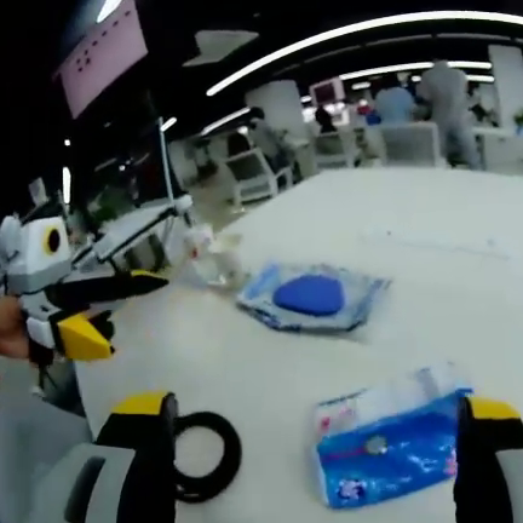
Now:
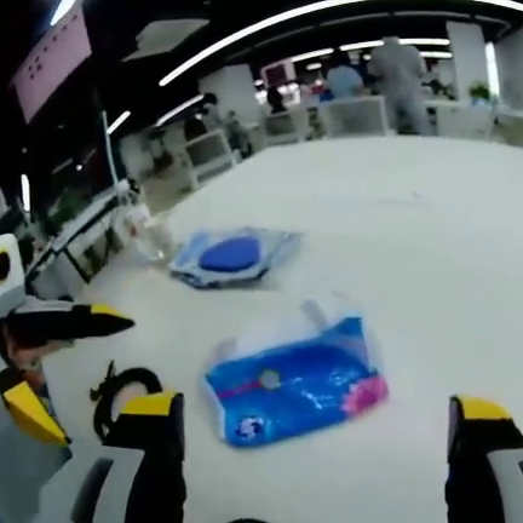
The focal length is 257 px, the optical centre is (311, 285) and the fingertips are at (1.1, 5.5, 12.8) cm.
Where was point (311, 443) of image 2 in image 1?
[411, 503]
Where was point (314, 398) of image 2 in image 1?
[421, 463]
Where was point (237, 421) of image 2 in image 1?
[339, 484]
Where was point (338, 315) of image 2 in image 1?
[450, 385]
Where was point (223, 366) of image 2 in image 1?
[337, 437]
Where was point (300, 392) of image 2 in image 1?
[408, 458]
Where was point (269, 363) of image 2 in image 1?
[380, 431]
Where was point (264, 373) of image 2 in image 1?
[371, 439]
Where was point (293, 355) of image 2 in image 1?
[406, 424]
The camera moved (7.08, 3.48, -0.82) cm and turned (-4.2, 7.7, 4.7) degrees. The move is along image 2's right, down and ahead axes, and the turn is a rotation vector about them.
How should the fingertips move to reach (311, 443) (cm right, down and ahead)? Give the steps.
In image 1: (411, 503)
Lens distortion: too large to triangulate
Depth by eye ≈ 16.3 cm
Right of the camera ≈ 0.0 cm
Down from the camera ≈ 11.6 cm
Offset = (right, down, depth) - fingertips = (0.0, 11.6, 16.3) - (1.1, 5.5, 12.8) = (-1.1, 6.1, 3.5) cm
Would the fingertips close on that exact spot? no
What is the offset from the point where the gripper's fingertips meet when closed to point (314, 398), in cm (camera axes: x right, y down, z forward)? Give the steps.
In image 1: (421, 463)
Lens distortion: too large to triangulate
Depth by eye ≈ 18.0 cm
Right of the camera ≈ 0.2 cm
Down from the camera ≈ 8.5 cm
Offset = (right, down, depth) - fingertips = (0.2, 8.5, 18.0) - (1.1, 5.5, 12.8) = (-0.9, 3.0, 5.2) cm
Would the fingertips close on that exact spot? no
